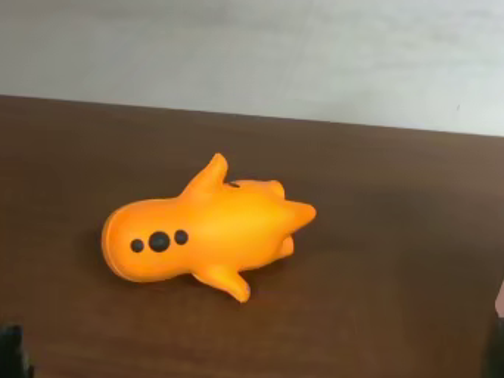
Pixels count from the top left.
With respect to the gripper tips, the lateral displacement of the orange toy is 3.3 centimetres left.
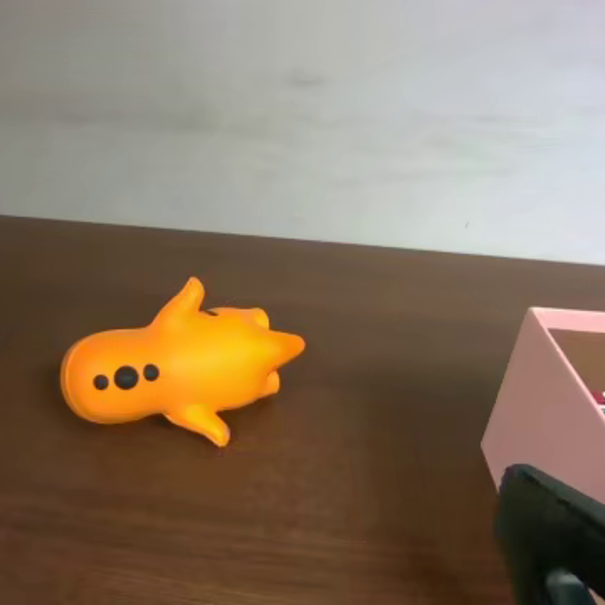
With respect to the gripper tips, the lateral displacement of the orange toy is 3.3 centimetres left.
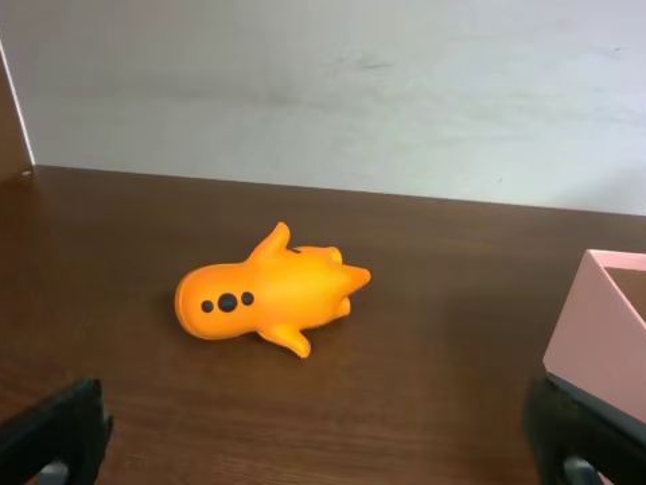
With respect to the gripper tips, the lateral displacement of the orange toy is 3.3 centimetres left.
